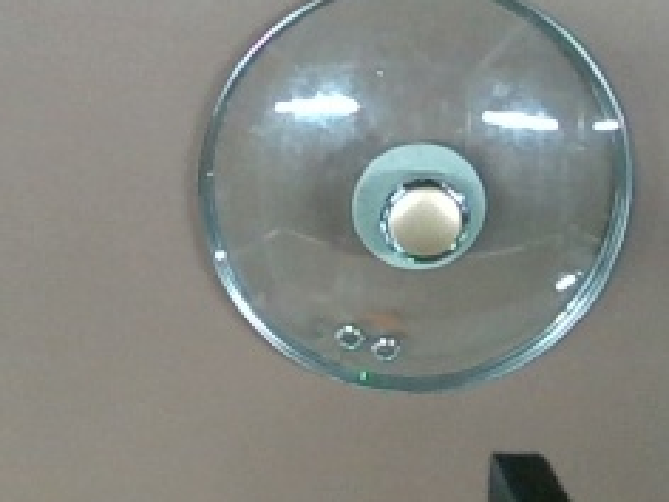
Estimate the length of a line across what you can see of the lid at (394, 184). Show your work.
True size ≈ 23.8 cm
Endpoints: (202, 184), (630, 184)
Apparent size = 630 - 202 = 428 px
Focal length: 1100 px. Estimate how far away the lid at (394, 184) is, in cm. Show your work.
Depth = focal length * true size / apparent size = 1100 * 23.8 / 428 = 61.2 cm
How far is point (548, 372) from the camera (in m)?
0.634
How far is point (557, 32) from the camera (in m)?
0.596
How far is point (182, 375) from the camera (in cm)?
64.5
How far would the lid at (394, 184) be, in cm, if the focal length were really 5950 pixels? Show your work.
Depth = focal length * true size / apparent size = 5950 * 23.8 / 428 = 330.9 cm
